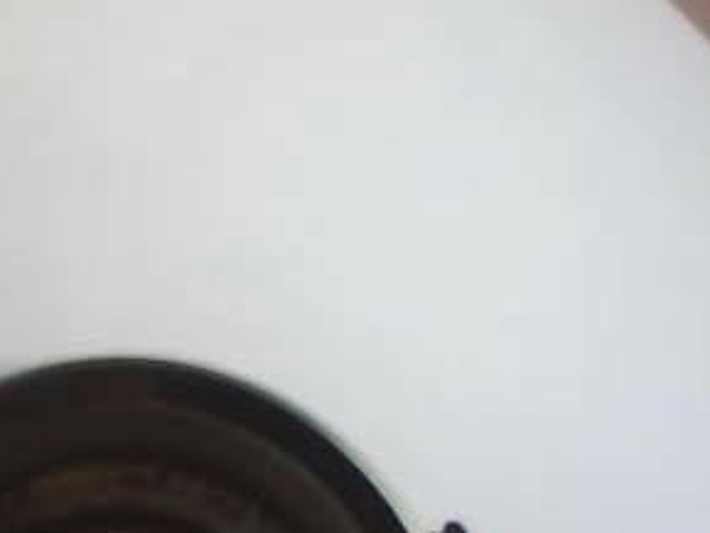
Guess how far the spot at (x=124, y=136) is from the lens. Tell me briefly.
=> The depth of the spot at (x=124, y=136) is 0.215 m.
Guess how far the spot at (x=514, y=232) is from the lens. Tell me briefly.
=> The depth of the spot at (x=514, y=232) is 0.224 m.
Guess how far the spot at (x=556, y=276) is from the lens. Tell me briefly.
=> The depth of the spot at (x=556, y=276) is 0.222 m.
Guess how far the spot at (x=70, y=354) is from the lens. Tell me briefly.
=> The depth of the spot at (x=70, y=354) is 0.197 m.
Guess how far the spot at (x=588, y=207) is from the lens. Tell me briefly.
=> The depth of the spot at (x=588, y=207) is 0.230 m.
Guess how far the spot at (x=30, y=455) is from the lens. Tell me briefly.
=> The depth of the spot at (x=30, y=455) is 0.091 m.
